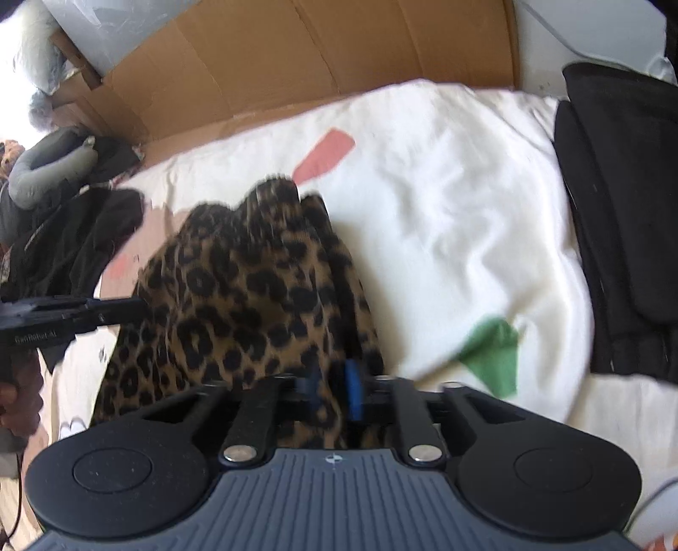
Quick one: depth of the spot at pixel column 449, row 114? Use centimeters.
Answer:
Maybe 24.0cm.
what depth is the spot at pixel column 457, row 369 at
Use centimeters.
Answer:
It's about 16.5cm away.
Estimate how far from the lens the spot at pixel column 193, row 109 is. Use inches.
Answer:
19.1in or so.
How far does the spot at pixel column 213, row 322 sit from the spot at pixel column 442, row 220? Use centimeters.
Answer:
I'd say 17.2cm.
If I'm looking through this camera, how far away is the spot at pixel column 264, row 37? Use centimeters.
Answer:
31.4cm or so.
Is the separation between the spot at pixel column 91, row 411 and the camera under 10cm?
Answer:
no
